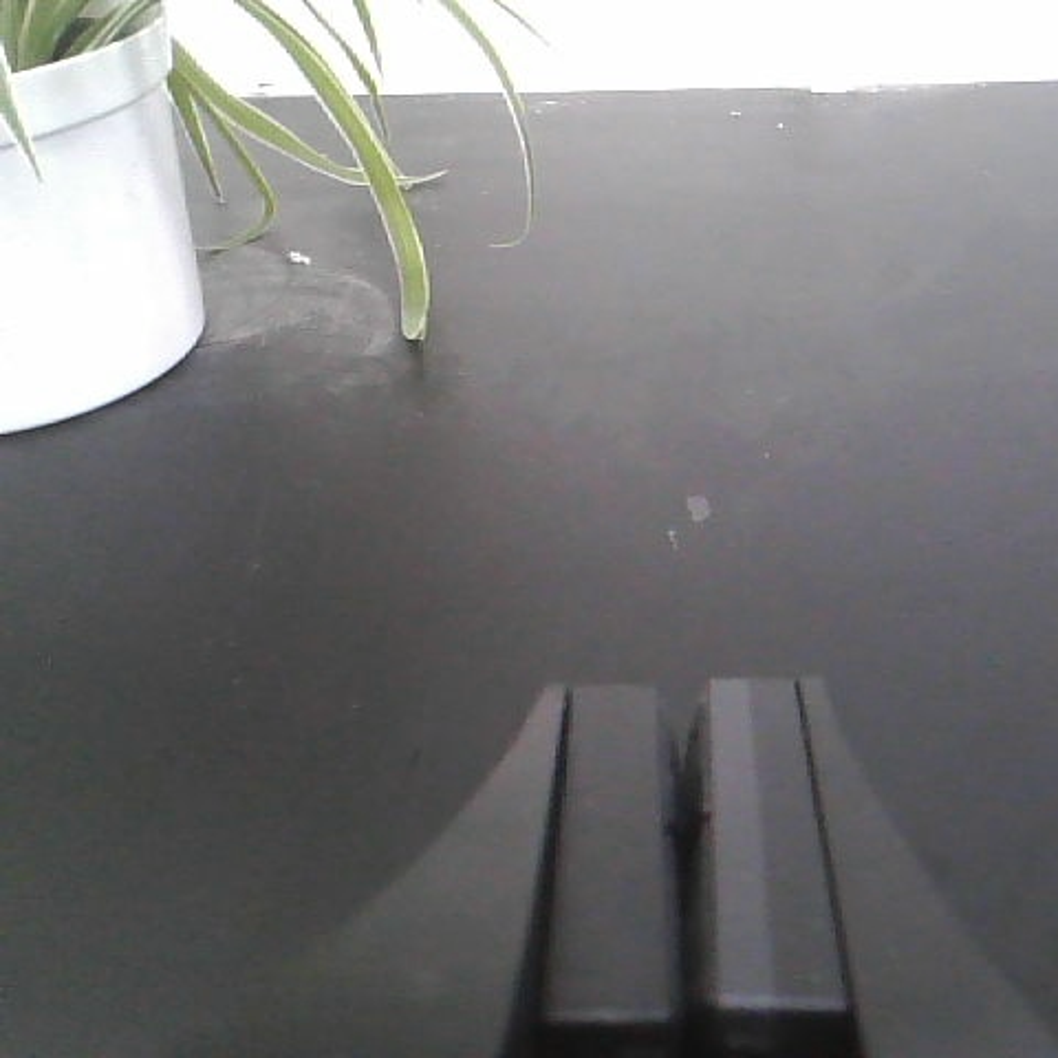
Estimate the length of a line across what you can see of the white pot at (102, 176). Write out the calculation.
Actual span ≈ 12.9 cm
Edges: (102, 49), (102, 404)
Span in pixels = 404 − 49 = 355 px
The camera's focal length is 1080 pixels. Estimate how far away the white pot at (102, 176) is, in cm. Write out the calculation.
Distance = focal length × actual span / span in pixels = 1080 × 12.9 / 355 = 39.2 cm
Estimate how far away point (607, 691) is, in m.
0.112
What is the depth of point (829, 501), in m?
0.365
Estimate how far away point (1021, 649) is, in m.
0.306
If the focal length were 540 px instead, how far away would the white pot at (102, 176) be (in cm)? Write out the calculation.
Distance = focal length × actual span / span in pixels = 540 × 12.9 / 355 = 19.6 cm
